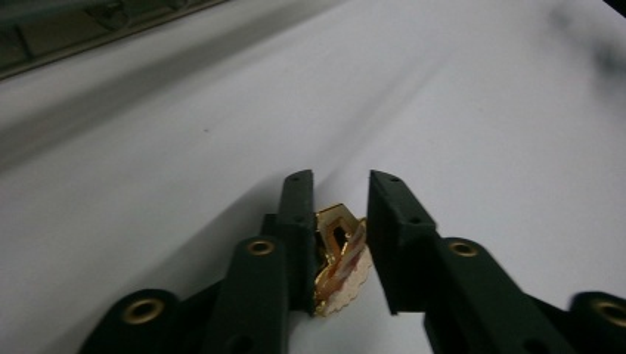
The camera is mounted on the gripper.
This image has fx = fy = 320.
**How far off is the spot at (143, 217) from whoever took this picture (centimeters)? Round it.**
10

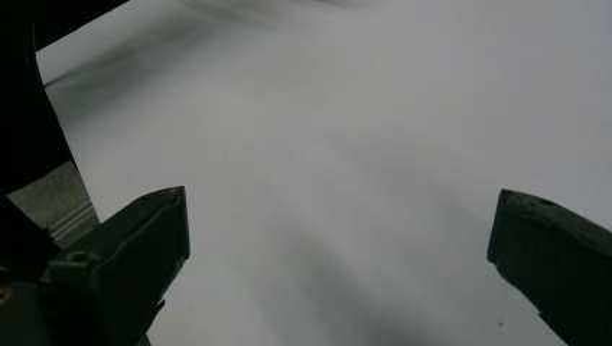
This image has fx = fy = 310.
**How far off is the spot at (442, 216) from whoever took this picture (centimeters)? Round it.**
15

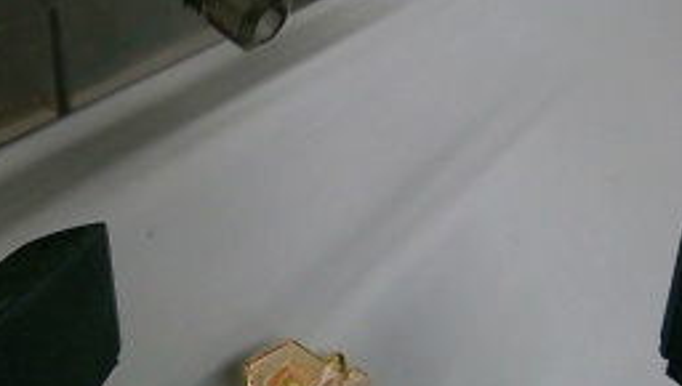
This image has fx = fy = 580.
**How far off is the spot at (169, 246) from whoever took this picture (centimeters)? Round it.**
15

